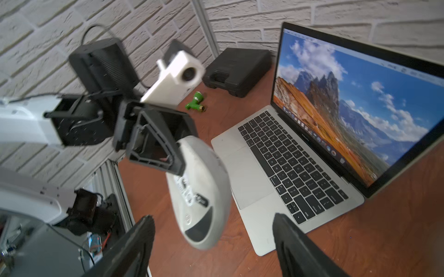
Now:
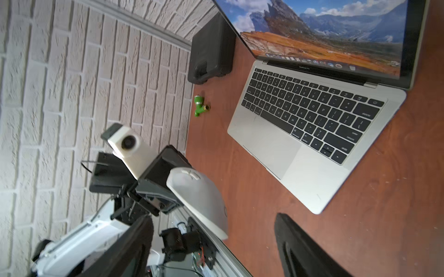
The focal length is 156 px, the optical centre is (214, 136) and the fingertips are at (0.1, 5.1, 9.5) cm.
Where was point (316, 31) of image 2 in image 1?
[341, 119]
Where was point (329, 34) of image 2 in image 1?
[348, 127]
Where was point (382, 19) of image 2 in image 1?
[391, 142]
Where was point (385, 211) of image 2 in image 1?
out of view
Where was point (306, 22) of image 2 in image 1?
[340, 108]
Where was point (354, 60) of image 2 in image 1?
[348, 156]
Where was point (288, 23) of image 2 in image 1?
[325, 98]
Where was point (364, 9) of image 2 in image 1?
[386, 128]
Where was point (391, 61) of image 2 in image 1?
[373, 172]
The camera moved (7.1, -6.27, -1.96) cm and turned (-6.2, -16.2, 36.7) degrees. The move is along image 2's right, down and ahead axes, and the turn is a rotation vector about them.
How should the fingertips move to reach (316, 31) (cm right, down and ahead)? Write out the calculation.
In image 1: (341, 119)
Lens distortion: small
With the camera's turn undone = (341, 119) rotated by (6.2, 16.2, -36.7) degrees = (385, -25)
Parallax in x = 385 - 316 = 69 px
Pixels from centre = 385 - 214 = 171 px
Depth = (focal length * move right - pixels from centre * move ahead) / parallax = (156 * 7.1 - 171 * (-1.96)) / 69 = (1107.6 - (-335.16)) / 69 = 1442.76 / 69 = 20.9 cm
Right of the camera ~ 13.8 cm
Down from the camera ~ -13.1 cm
From the fingertips = (right, down, depth) - fingertips = (13.8, -13.1, 20.9) - (0.1, 5.1, 9.5) = (13.7, -18.2, 11.4) cm
Is that point where the fingertips would close? no
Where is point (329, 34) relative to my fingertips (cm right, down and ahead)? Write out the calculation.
In image 1: (348, 127)
Lens distortion: small
With the camera's turn undone = (348, 127) rotated by (6.2, 16.2, -36.7) degrees = (402, -25)
Parallax in x = 402 - 329 = 73 px
Pixels from centre = 402 - 214 = 188 px
Depth = (focal length * move right - pixels from centre * move ahead) / parallax = (156 * 7.1 - 188 * (-1.96)) / 73 = (1107.6 - (-368.48)) / 73 = 1476.08 / 73 = 20.2 cm
Right of the camera ~ 15.0 cm
Down from the camera ~ -12.3 cm
From the fingertips = (right, down, depth) - fingertips = (15.0, -12.3, 20.2) - (0.1, 5.1, 9.5) = (14.9, -17.4, 10.7) cm
Is that point where the fingertips would close? no
